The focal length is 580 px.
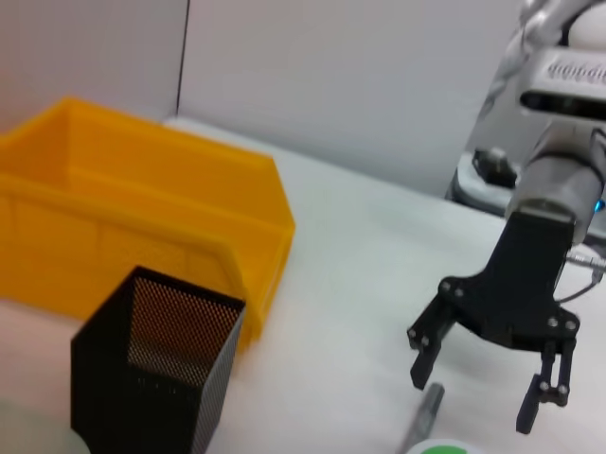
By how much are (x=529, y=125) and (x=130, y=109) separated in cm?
205.8

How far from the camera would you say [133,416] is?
12.07 inches

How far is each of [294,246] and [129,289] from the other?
0.273 m

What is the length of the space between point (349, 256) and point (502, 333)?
236 millimetres

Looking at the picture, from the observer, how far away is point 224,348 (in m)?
0.309

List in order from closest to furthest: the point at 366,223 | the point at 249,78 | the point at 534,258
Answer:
the point at 534,258
the point at 366,223
the point at 249,78

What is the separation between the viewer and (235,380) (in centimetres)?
43.4

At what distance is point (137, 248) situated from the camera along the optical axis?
390 mm

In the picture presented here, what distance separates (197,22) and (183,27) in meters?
0.021

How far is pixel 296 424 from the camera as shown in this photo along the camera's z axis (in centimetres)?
41.3

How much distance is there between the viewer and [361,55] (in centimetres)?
73.5

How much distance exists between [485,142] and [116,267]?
2260 mm

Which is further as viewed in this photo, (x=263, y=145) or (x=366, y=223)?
(x=263, y=145)

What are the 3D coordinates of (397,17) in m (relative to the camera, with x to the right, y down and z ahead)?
(0.122, -0.258, 0.705)

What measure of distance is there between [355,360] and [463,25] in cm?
44.4

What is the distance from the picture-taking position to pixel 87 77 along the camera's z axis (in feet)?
1.843

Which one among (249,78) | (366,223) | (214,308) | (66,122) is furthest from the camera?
(249,78)

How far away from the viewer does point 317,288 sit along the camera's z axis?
549mm

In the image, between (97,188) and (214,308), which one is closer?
(214,308)

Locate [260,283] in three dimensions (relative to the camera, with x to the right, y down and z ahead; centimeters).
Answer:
(-2.8, 4.2, 45.2)

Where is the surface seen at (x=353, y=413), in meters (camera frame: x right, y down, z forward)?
(0.043, 0.138, 0.432)

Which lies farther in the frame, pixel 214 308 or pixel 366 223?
pixel 366 223

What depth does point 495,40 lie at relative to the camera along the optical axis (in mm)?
701
